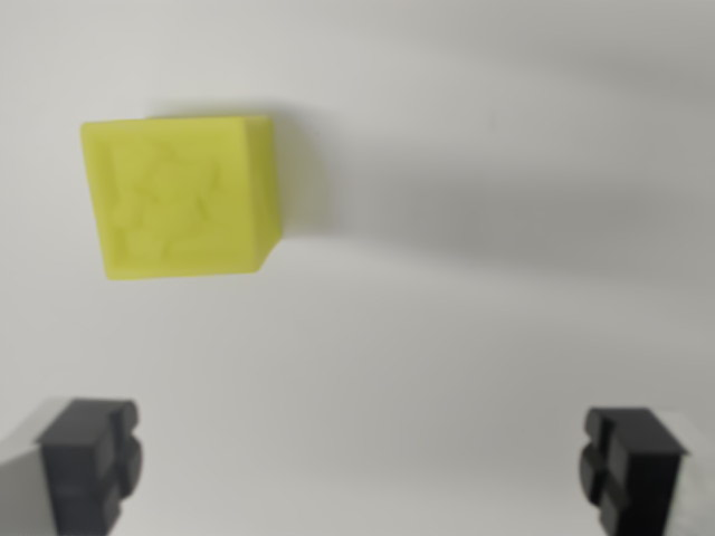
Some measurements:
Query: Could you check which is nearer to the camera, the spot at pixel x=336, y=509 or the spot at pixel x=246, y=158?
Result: the spot at pixel x=246, y=158
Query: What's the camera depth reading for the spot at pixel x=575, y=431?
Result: about 27 cm
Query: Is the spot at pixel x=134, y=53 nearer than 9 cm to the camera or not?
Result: no
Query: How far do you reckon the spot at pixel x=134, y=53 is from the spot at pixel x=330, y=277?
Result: about 12 cm
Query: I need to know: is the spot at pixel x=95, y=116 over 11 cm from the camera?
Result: yes
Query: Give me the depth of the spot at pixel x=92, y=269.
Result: about 25 cm
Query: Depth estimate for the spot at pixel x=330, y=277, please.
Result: about 25 cm
